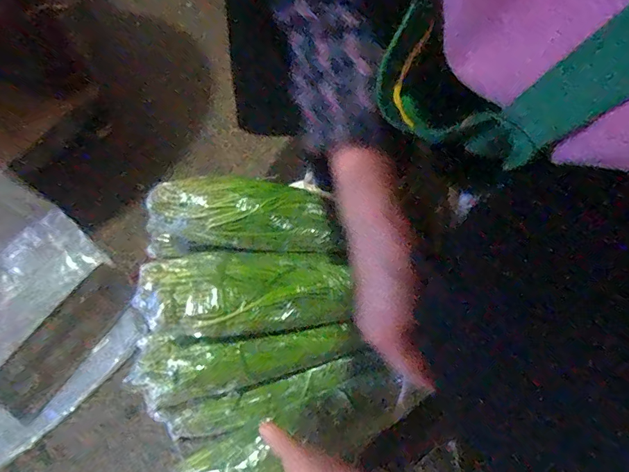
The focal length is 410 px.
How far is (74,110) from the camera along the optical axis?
677 mm

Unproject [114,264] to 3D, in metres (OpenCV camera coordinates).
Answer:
(-0.318, 0.046, 0.647)

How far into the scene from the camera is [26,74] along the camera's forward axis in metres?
0.576

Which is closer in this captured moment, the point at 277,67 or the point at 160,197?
the point at 160,197

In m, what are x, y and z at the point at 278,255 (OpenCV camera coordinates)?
(-0.046, 0.024, 0.512)

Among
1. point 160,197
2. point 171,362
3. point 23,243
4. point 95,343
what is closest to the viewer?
point 171,362

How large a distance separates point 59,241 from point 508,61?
2.159 feet

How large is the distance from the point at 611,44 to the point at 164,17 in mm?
709

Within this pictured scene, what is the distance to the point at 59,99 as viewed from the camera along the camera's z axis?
652 mm

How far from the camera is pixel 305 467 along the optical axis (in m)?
0.346

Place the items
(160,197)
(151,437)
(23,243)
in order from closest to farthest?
(160,197)
(151,437)
(23,243)

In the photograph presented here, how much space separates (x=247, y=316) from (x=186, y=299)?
60 millimetres

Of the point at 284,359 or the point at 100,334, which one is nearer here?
the point at 284,359

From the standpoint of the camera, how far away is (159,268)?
46.0 cm

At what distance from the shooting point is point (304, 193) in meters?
0.504

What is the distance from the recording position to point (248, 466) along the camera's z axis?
0.414 meters

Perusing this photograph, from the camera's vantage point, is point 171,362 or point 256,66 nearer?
point 171,362

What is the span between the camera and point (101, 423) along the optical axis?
0.512 meters

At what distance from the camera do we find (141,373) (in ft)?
1.307

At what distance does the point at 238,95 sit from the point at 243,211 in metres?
0.175

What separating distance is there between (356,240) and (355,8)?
6.51 inches

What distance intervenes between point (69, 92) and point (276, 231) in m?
0.442

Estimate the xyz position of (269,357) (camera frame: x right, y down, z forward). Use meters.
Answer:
(-0.049, 0.132, 0.443)
